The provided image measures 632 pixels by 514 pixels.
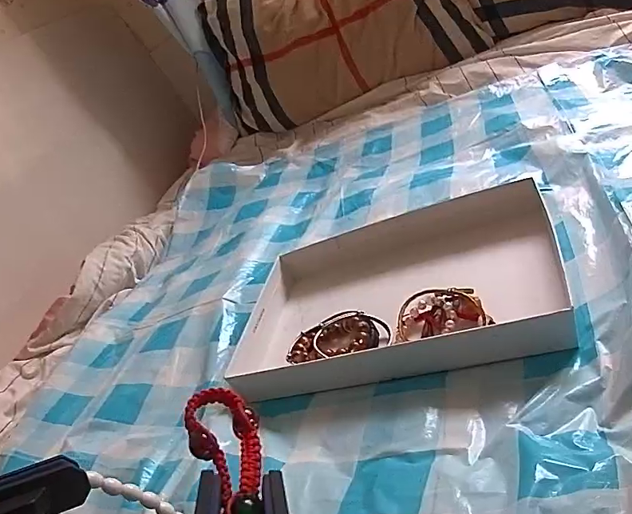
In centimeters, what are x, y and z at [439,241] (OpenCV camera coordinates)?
(12.2, -1.9, 48.0)

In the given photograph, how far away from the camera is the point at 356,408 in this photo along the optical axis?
0.351 metres

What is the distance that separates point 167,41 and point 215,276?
105.6cm

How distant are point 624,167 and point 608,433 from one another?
279 mm

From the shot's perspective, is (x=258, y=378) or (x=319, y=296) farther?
(x=319, y=296)

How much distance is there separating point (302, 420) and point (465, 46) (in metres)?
0.897

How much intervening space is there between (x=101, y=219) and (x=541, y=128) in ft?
3.210

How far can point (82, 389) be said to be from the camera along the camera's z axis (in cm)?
56.7

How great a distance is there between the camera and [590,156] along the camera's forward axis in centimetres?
43.5

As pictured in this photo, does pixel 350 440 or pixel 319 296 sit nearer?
pixel 350 440

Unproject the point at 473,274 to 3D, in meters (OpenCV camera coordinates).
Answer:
(0.137, 0.010, 0.415)

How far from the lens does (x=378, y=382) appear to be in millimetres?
365

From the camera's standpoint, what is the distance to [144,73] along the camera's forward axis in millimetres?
1387

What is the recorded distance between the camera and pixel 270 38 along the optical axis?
1.093 metres

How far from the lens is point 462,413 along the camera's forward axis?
0.301 m

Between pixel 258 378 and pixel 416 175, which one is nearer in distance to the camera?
pixel 258 378

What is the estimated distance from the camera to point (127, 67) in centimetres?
133.6
